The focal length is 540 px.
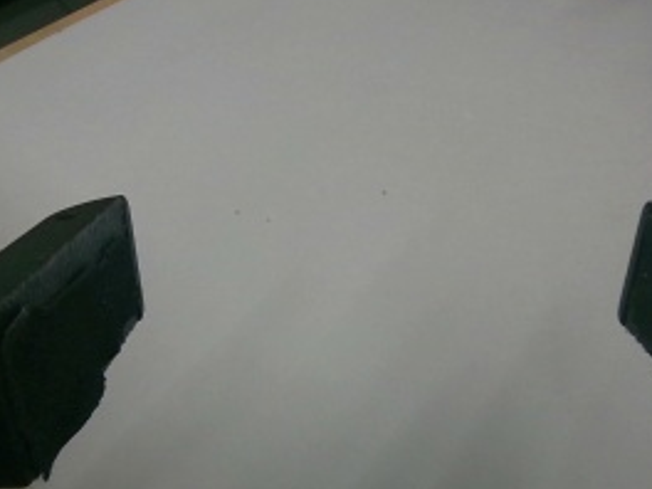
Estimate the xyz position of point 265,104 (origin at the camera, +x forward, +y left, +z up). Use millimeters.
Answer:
(266, 30, 69)

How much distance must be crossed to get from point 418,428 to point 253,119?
17.2 centimetres

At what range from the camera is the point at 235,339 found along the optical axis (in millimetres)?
167

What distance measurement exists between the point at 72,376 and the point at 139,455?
0.266 feet

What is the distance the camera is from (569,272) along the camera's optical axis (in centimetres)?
15.9

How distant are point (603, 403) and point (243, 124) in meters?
0.192

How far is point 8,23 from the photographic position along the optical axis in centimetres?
152.0

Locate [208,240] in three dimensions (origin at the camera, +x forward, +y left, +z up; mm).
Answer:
(202, 44, 1)

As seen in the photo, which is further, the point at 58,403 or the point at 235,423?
the point at 235,423

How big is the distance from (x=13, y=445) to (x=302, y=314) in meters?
0.107

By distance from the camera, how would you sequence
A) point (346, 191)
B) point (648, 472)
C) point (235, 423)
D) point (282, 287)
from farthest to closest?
point (346, 191) > point (282, 287) > point (235, 423) > point (648, 472)

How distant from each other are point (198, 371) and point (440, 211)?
0.097 metres

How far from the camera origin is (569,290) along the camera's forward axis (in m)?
0.155

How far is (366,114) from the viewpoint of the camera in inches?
9.53

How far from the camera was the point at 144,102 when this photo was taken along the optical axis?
0.292 metres

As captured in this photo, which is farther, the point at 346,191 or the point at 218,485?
the point at 346,191

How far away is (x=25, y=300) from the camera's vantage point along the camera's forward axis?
68mm

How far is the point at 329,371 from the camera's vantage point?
0.152 m

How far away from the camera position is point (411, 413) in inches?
5.46

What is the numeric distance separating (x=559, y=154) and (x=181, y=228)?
147 millimetres

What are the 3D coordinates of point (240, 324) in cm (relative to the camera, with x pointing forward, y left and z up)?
(17.1, 2.7, -2.5)

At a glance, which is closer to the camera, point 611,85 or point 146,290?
point 146,290

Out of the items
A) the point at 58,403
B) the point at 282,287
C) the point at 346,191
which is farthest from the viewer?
the point at 346,191
